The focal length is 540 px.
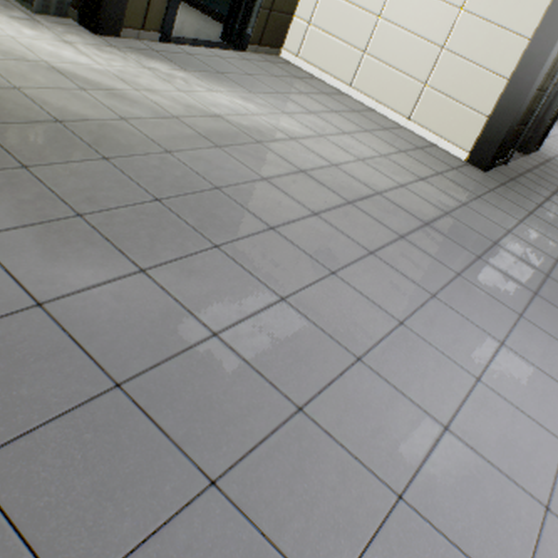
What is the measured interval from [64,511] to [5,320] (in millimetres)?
801

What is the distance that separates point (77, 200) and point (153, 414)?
1415mm

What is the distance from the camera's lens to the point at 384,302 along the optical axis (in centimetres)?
314

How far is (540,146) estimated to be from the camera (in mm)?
8808

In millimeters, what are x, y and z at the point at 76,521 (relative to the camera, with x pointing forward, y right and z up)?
(1690, -552, -662)

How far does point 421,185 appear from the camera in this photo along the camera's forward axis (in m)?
5.11

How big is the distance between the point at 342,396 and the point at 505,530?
31.5 inches

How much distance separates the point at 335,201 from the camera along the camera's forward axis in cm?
407

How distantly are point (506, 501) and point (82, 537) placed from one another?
1.59 meters

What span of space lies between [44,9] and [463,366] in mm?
5091

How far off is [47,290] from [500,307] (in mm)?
2753

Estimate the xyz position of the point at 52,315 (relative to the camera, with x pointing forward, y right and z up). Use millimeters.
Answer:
(2260, -870, -123)

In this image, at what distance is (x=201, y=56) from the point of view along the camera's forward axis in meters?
6.14

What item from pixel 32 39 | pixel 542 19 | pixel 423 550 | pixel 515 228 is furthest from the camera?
pixel 542 19

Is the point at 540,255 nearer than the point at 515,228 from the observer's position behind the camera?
Yes

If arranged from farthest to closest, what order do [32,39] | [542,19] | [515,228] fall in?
[542,19], [515,228], [32,39]

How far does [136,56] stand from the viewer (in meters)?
5.28

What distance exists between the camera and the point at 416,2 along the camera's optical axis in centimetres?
626

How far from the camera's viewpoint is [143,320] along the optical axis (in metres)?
2.39

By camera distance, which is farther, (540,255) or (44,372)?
(540,255)

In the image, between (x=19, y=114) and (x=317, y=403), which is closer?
(x=317, y=403)

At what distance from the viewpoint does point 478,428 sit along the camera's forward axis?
2.54 meters

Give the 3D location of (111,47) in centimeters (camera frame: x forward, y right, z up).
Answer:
(522, -162, 229)
